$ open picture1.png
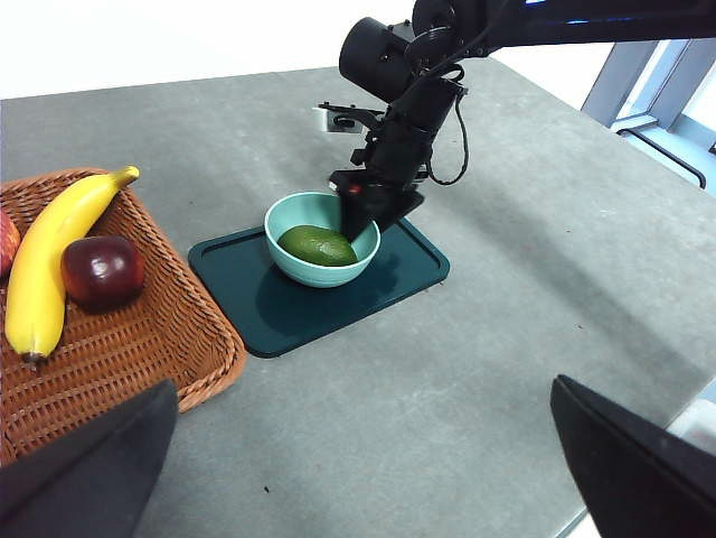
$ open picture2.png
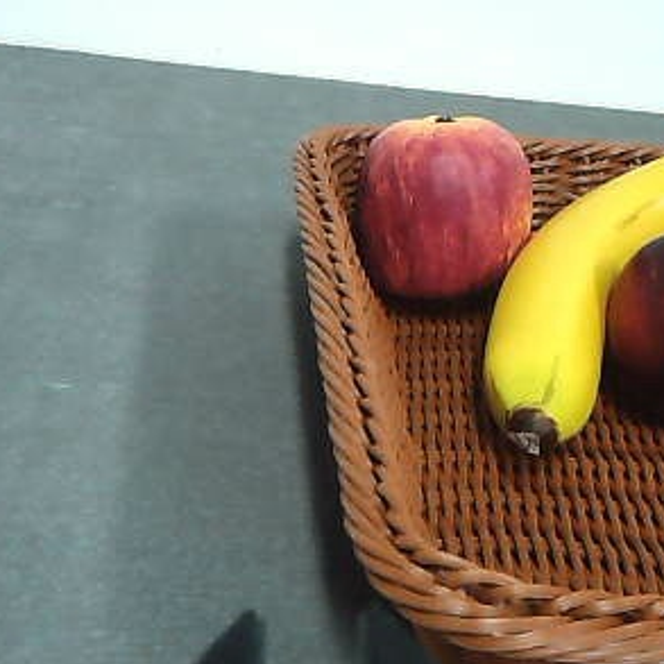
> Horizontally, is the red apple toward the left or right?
right
